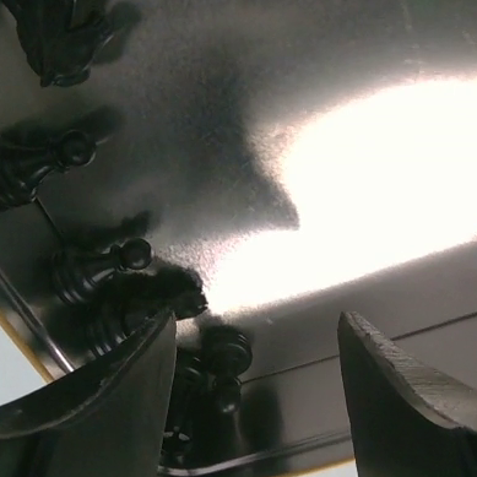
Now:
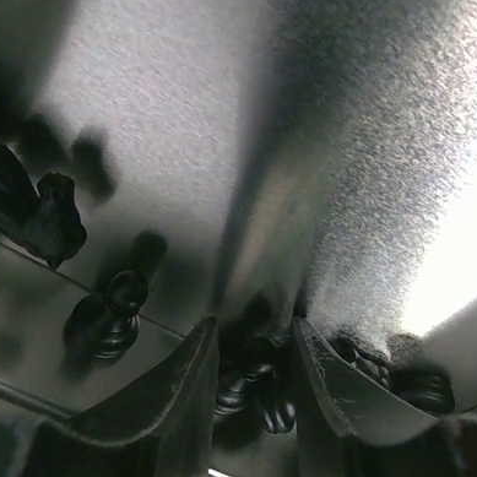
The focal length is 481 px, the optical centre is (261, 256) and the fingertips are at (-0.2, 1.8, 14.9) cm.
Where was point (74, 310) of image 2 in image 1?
out of view
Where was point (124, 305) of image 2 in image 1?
[69, 157]
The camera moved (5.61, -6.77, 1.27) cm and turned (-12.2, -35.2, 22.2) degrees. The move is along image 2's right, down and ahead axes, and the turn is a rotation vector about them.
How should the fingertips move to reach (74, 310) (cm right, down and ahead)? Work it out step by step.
Match in image 1: out of view, so can't triangulate
Estimated depth ≈ 14.9 cm
Right of the camera = (x − centre x) × depth / focal length = (74 − 261) × 14.9 / 481 = -5.8 cm
Down from the camera = (y − centre y) × depth / focal length = (310 − 256) × 14.9 / 481 = 1.7 cm
From the fingertips = (right, down, depth) − fingertips = (-5.8, 1.7, 14.9) − (-0.2, 1.8, 14.9) = (-5.6, -0.1, 0.0) cm
Is that point where the fingertips would close? no
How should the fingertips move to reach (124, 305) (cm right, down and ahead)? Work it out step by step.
Match in image 1: (69, 157)
Lens distortion: small
Without the rotation = (69, 157) rotated by (12.2, 35.2, -22.2) degrees = (324, 78)
Parallax in y = 78 − 305 = -227 px
Pixels from centre = 78 − 256 = -178 px
Depth = (focal length × move down − pixels from centre × move ahead) / parallax = (481 × (-6.77) − (-178) × 1.27) / (-227) = (-3256.37 − (-226.06)) / (-227) = -3030.31 / (-227) = 13.3 cm
Right of the camera = (x − centre x) × depth / focal length = (124 − 261) × 13.3 / 481 = -3.8 cm
Down from the camera = (y − centre y) × depth / focal length = (305 − 256) × 13.3 / 481 = 1.4 cm
From the fingertips = (right, down, depth) − fingertips = (-3.8, 1.4, 13.3) − (-0.2, 1.8, 14.9) = (-3.6, -0.4, -1.6) cm
Is that point where the fingertips would close? maybe
